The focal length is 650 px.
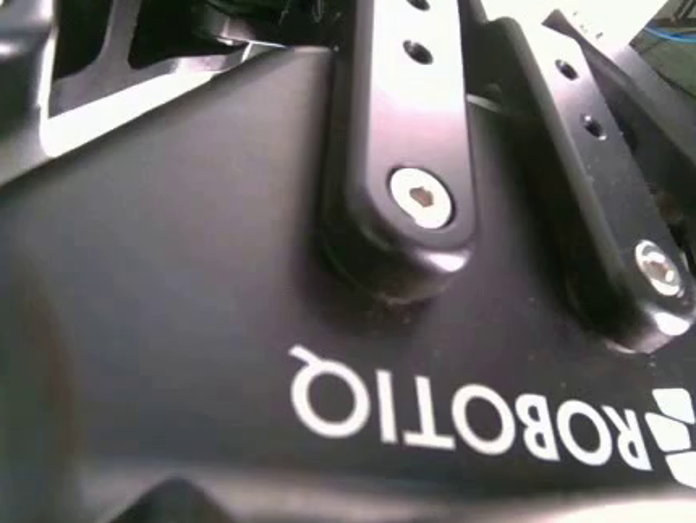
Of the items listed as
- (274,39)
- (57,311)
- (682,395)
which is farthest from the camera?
(274,39)

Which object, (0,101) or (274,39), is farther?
(274,39)

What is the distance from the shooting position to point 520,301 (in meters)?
0.08

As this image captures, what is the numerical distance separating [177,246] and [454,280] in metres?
0.03

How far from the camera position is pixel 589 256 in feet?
0.27

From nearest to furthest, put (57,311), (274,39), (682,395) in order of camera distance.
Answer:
(57,311) → (682,395) → (274,39)

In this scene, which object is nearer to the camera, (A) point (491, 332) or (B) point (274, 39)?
(A) point (491, 332)

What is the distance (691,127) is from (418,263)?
0.09m

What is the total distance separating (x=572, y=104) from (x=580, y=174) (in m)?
0.02

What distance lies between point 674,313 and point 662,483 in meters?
0.02

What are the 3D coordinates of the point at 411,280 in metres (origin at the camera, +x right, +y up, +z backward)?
(0.007, -0.002, -0.069)

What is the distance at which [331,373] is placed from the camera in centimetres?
6.4

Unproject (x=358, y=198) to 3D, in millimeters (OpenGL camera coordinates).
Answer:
(1, 7, -69)

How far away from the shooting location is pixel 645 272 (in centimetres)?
8.0

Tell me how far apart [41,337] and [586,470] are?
0.06 meters

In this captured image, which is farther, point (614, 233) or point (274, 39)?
point (274, 39)

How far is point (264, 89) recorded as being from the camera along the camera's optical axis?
0.280 feet

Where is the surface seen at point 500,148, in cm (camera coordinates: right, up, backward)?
(2.4, 1.8, -9.9)

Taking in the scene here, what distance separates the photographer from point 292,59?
0.300 feet

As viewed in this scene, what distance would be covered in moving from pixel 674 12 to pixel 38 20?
1.31 metres

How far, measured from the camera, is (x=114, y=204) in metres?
0.07

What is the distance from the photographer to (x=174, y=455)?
0.05m

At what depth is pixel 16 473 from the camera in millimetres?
54
